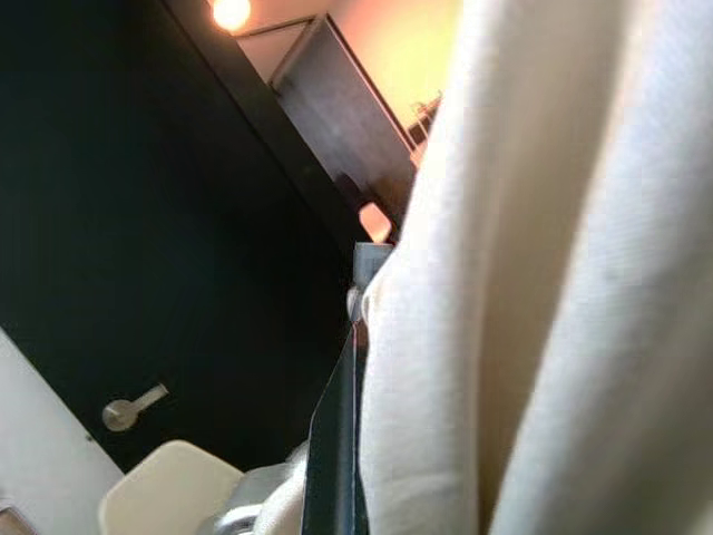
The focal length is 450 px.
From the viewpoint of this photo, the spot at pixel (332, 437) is 70 millimeters away.
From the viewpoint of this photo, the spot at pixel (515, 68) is 55 millimeters away.
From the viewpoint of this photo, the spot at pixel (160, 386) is 962 millimeters away.
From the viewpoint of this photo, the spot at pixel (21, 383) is 862 millimeters away.
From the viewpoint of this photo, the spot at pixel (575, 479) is 54 millimeters away.
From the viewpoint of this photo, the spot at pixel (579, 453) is 53 millimeters away.
